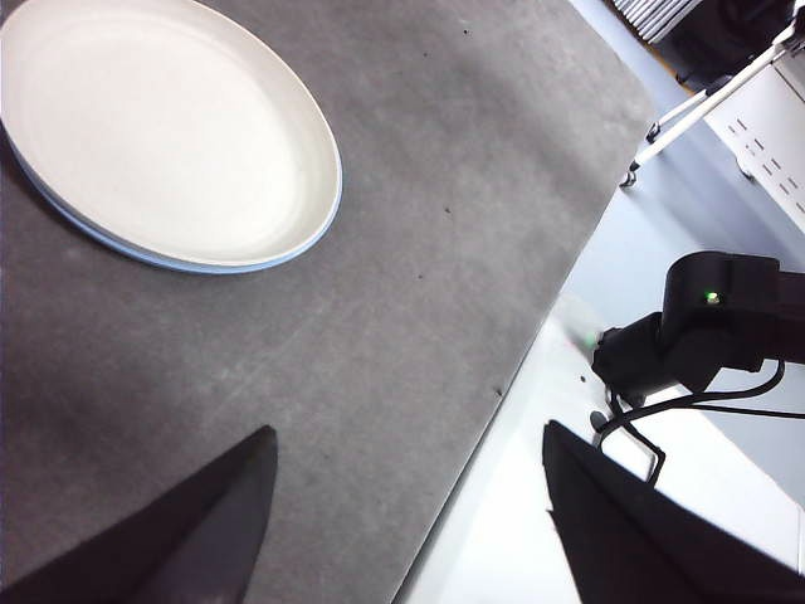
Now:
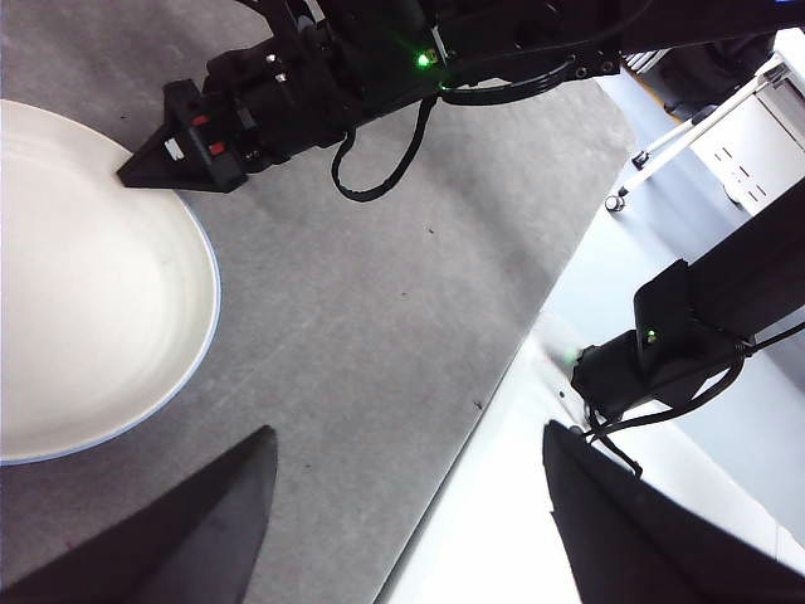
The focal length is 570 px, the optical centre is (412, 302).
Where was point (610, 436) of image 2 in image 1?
[633, 422]
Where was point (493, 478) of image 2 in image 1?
[514, 466]
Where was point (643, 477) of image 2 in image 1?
[664, 464]
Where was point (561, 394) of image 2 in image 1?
[582, 379]
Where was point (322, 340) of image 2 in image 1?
[338, 326]
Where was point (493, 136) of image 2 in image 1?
[509, 109]
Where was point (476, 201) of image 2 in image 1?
[492, 179]
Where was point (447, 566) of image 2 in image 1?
[469, 558]
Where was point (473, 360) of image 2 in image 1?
[492, 344]
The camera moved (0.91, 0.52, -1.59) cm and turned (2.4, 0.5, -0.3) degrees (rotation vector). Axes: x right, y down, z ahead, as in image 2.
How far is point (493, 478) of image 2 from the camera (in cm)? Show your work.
Same point in image 1: (514, 466)
Lens distortion: small
With the camera's turn undone = (514, 466) rotated by (-2.4, -0.5, 0.3) degrees = (509, 492)
Disparity in x = 509 - 493 = 16 px
Pixels from centre = 509 - 412 = 97 px
Depth = (focal length * move right - pixels from centre * move ahead) / disparity = (570 * 0.91 - 97 * (-1.59)) / 16 = (518.7 - (-154.23)) / 16 = 672.93 / 16 = 42.1 cm
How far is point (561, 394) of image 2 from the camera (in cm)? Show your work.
Same point in image 1: (582, 379)
Lens distortion: small
With the camera's turn undone = (582, 379) rotated by (-2.4, -0.5, 0.3) degrees = (577, 404)
Disparity in x = 577 - 561 = 16 px
Pixels from centre = 577 - 412 = 165 px
Depth = (focal length * move right - pixels from centre * move ahead) / disparity = (570 * 0.91 - 165 * (-1.59)) / 16 = (518.7 - (-262.35)) / 16 = 781.05 / 16 = 48.8 cm
